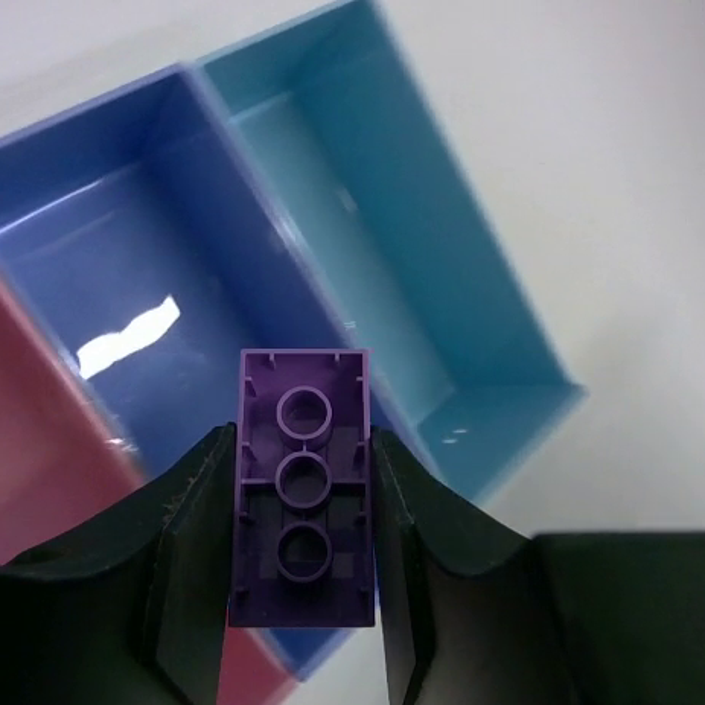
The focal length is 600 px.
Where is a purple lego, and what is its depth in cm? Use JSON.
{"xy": [303, 539], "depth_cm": 13.6}
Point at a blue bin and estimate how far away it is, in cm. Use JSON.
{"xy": [320, 105], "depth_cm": 24.5}
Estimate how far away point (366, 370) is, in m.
0.140
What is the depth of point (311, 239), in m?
0.257
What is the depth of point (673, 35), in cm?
39.1
